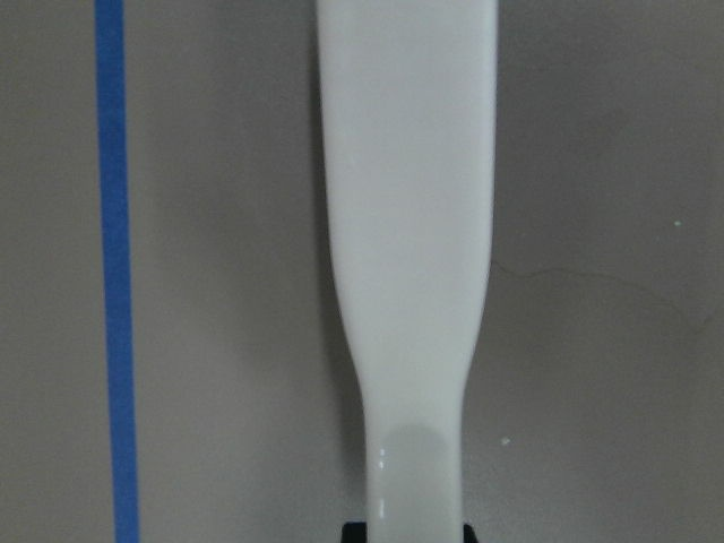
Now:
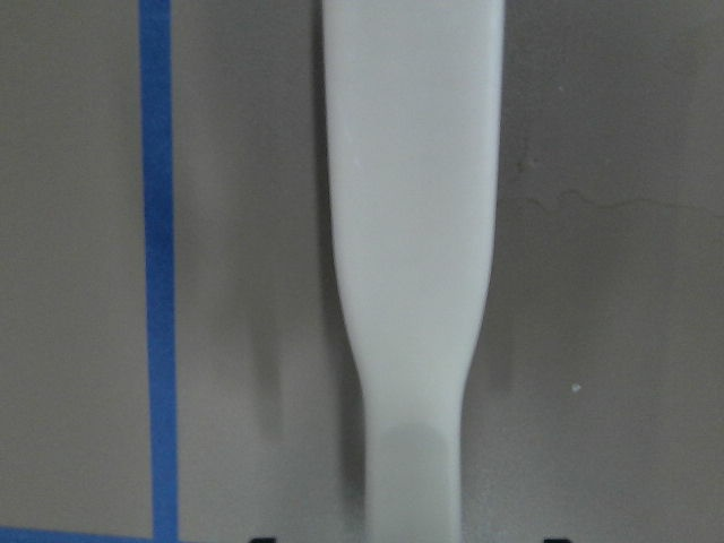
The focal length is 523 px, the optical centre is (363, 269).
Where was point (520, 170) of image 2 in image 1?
hidden
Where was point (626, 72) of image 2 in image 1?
[536, 157]
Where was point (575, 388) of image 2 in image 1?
[504, 441]
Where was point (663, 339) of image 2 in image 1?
[583, 396]
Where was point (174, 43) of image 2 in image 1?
[129, 134]
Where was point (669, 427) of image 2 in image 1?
[593, 476]
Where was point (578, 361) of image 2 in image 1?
[506, 416]
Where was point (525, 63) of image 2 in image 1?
hidden
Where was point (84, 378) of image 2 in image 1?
[49, 435]
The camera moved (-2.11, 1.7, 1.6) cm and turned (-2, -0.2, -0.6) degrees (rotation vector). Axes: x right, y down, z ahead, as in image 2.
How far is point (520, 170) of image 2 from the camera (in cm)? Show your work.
Match in image 1: hidden, so can't triangulate
Depth ≈ 16.9 cm
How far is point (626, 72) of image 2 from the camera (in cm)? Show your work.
Match in image 1: (536, 157)
Lens distortion: small
Corrected for the turn = (536, 157) rotated by (2, 0.2, 0.6) degrees = (541, 139)
Shift in x = 541 - 626 = -85 px
Pixels from centre = 541 - 363 = 178 px
Depth = (focal length · move right - pixels from centre · move ahead) / shift = (523 · (-2.11) - 178 · 1.6) / (-85) = (-1103.53 - 284.8) / (-85) = -1388.33 / (-85) = 16.3 cm
